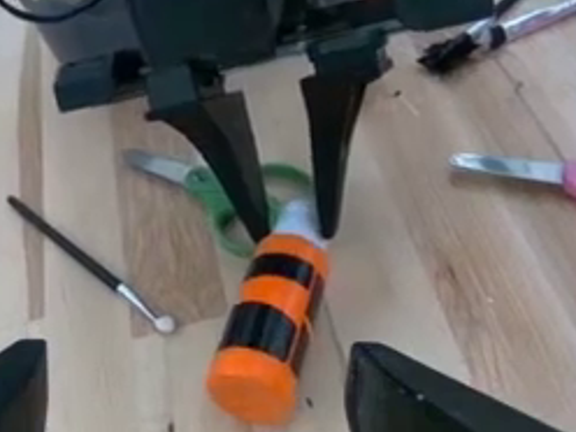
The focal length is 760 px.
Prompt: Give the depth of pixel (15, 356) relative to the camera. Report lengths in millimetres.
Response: 93 millimeters

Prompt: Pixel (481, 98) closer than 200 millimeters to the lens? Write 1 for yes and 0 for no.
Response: 0

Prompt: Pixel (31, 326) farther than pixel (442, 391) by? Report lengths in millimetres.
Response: 266 millimeters

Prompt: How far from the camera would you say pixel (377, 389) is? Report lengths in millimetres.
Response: 98 millimeters

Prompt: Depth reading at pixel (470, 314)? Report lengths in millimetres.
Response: 333 millimeters

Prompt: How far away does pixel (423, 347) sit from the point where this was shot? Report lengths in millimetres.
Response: 326 millimeters

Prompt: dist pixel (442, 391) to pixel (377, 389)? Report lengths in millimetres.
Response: 9 millimeters

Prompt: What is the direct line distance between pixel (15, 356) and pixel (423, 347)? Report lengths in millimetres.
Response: 251 millimeters

